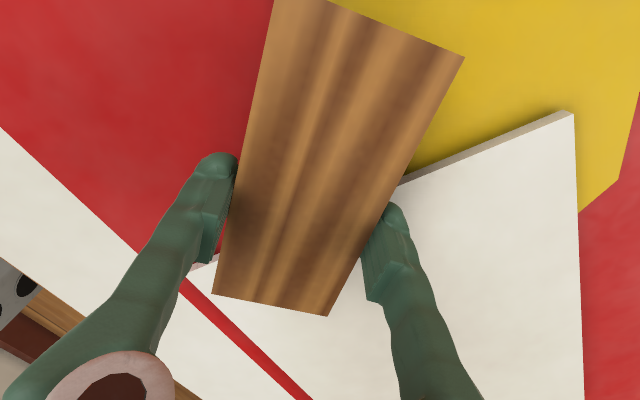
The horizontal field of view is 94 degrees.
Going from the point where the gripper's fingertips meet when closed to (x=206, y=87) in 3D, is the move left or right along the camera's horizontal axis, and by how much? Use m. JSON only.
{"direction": "left", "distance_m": 0.051}

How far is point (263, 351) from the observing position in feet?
0.84

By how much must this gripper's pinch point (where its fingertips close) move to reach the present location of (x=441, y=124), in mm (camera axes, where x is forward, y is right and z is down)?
(28, 75, -45)

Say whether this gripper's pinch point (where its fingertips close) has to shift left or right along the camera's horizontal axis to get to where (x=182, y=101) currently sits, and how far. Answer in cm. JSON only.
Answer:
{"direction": "left", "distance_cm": 6.5}

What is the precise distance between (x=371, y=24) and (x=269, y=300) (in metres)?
0.12

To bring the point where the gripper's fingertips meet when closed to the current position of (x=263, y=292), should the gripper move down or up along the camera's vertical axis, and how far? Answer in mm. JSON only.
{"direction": "down", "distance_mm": 42}

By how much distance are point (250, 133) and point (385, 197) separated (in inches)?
2.25

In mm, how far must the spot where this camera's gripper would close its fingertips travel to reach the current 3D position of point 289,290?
42

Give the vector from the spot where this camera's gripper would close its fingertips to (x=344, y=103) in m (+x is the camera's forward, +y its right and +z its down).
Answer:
(-0.036, 0.016, -0.036)

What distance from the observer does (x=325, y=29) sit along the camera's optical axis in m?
0.09

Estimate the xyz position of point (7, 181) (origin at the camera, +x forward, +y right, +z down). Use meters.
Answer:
(0.180, -0.189, -0.011)

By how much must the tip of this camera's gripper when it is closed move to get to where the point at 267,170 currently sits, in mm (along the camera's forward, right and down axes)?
(-24, -12, -14)

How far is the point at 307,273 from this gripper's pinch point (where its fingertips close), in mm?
31

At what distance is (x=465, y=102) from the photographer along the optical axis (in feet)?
0.52

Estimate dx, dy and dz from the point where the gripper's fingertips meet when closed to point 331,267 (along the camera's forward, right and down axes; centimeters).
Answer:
(0.2, 1.3, 2.8)

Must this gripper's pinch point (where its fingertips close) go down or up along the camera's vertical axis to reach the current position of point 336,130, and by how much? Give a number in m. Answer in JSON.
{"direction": "up", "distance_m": 0.028}

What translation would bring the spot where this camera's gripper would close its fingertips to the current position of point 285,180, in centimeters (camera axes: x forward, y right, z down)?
(-2.2, -0.5, -1.1)

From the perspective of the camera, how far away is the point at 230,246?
13.0cm

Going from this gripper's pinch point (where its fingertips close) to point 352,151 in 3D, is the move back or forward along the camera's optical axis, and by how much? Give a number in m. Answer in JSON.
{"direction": "back", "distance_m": 0.027}

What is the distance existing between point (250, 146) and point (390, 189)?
0.183 feet
